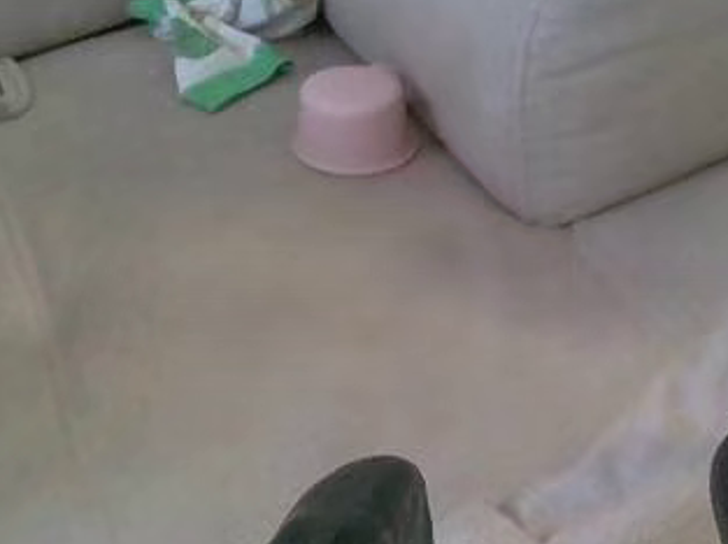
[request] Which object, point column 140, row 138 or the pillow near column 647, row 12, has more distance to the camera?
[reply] Point column 140, row 138.
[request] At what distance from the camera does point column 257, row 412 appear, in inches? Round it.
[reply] 17 inches.
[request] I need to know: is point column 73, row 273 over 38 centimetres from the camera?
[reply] Yep.
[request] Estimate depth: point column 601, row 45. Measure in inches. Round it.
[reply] 18 inches.
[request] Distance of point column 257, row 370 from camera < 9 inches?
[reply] Nope.
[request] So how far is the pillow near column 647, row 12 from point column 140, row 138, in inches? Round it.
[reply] 13 inches.
